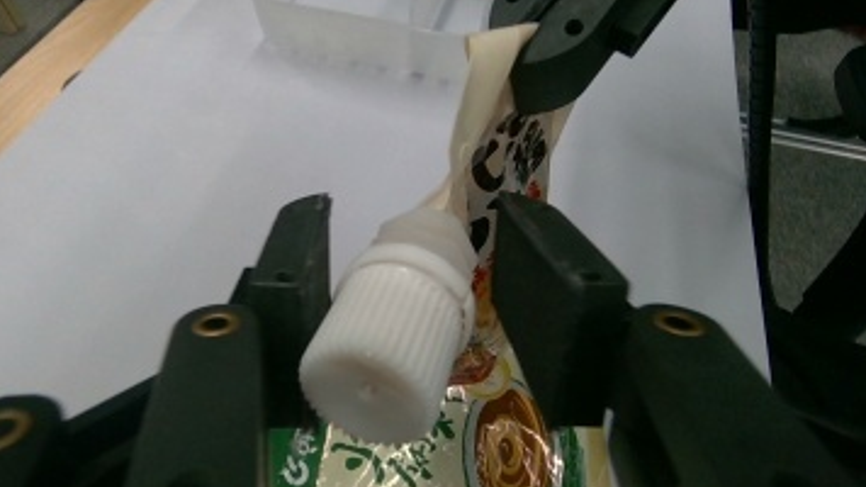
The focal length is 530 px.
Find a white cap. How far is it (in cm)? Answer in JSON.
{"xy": [395, 332], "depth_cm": 7.3}
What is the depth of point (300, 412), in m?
0.080
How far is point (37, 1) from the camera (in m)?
1.548
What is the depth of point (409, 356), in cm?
7.2
